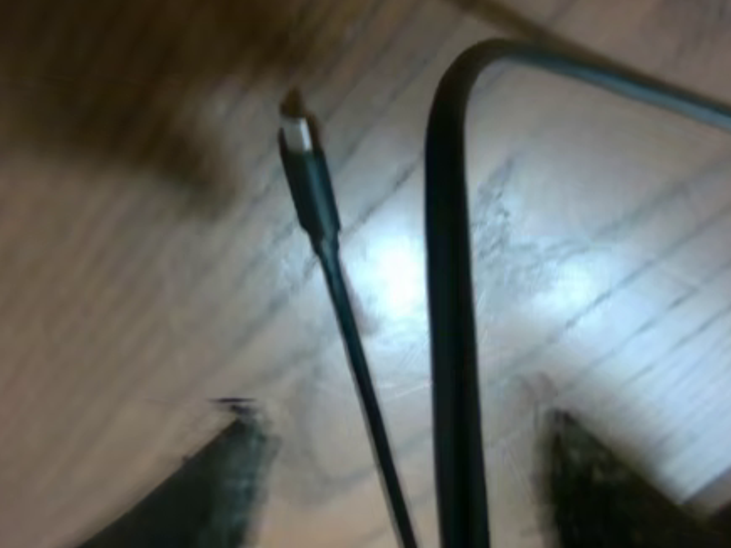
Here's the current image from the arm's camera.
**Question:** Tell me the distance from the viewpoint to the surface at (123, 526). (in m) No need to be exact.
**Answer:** 0.06

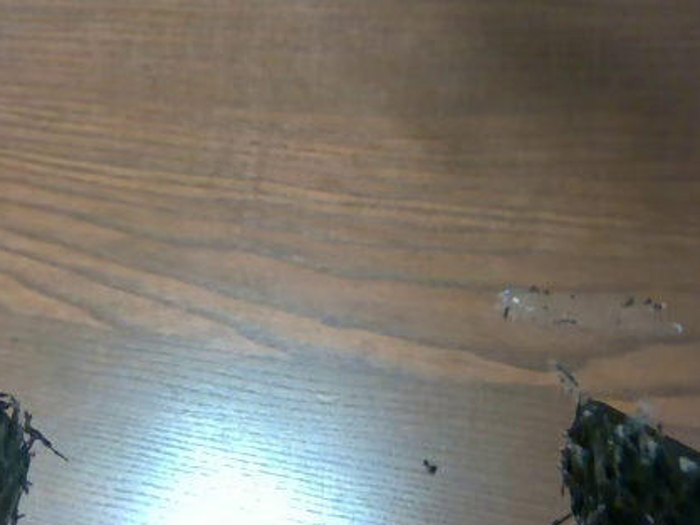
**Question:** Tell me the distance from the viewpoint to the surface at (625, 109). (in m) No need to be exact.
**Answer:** 0.27

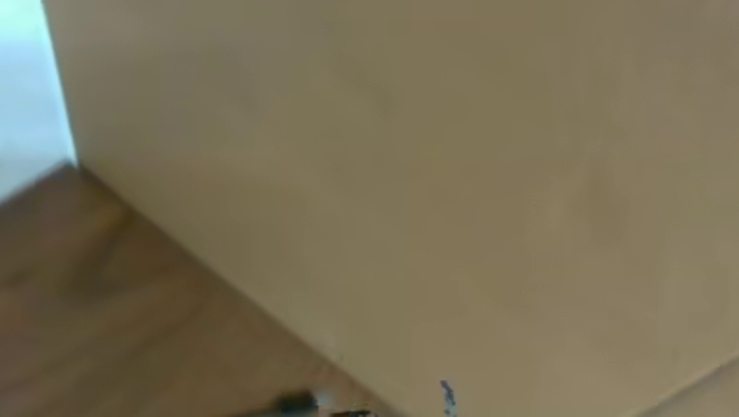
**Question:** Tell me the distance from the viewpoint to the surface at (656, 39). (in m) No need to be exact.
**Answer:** 0.19

